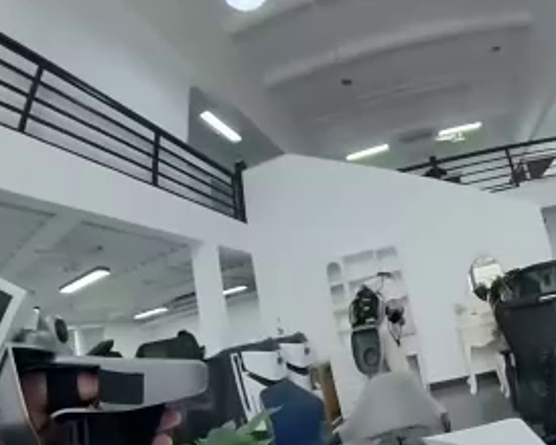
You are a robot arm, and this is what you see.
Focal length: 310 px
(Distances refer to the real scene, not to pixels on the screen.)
### The point at <321, 307> is how far from the point at <297, 441>? Tell me briefly.
Just about 2.29 metres.

### closer to camera: the point at <197, 196> or the point at <461, 122>? Tell me briefly.
That would be the point at <197, 196>.

### I'd like the distance from the camera to the point at <305, 356>. Tell me briefly.
Approximately 3.36 metres.

### Estimate the distance that separates the point at <496, 23> and the point at <350, 226>. Tell me briefly.
Close to 4.61 metres.

### i need the depth for the point at <321, 307>
Tell me briefly.
The depth is 3.60 metres.

### Are the camera and the point at <496, 23> separated by more than 8.3 metres? Reply YES or NO.
NO

